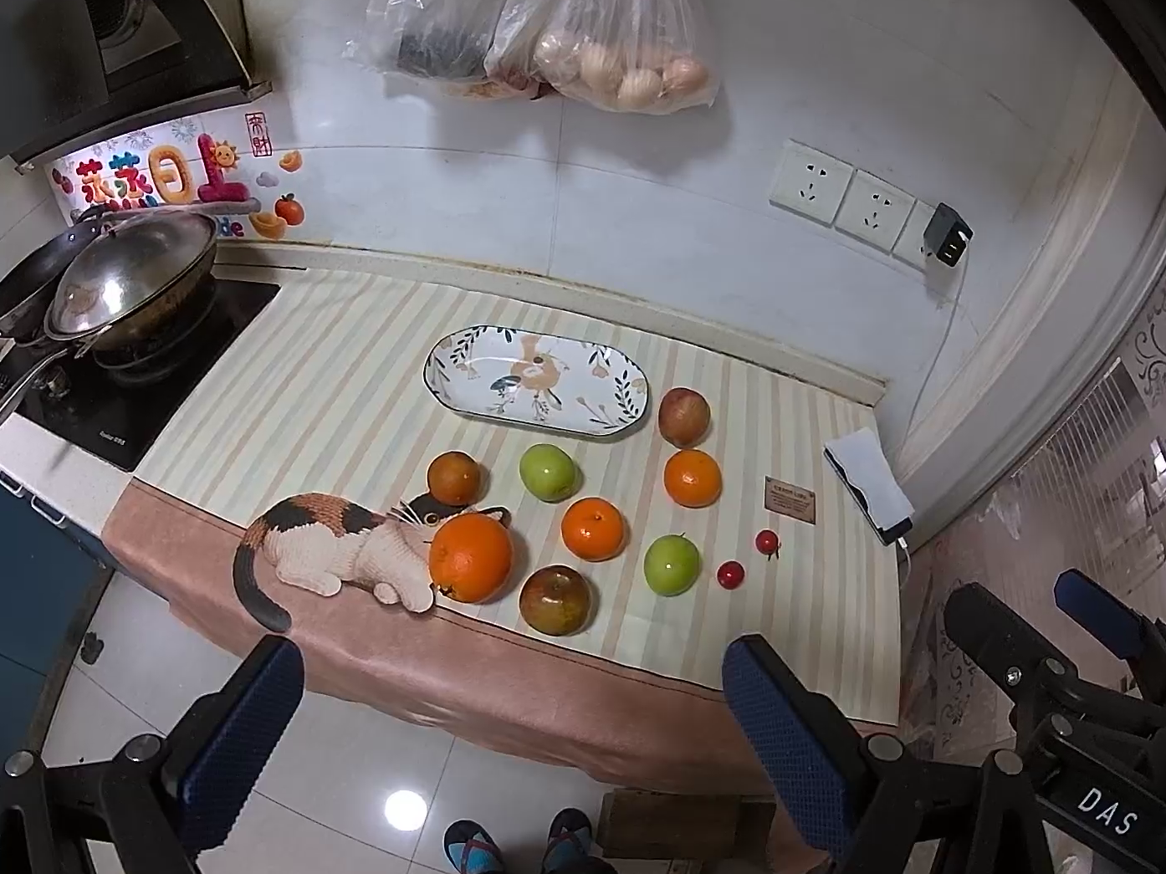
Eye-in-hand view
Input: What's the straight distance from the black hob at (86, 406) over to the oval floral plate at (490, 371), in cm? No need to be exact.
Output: Estimated: 66 cm.
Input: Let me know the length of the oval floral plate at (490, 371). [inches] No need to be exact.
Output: Around 11 in, longest side.
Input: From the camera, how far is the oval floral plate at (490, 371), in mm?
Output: The oval floral plate at (490, 371) sits about 643 mm away.
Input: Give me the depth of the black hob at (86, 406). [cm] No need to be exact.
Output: The camera is 61 cm from the black hob at (86, 406).
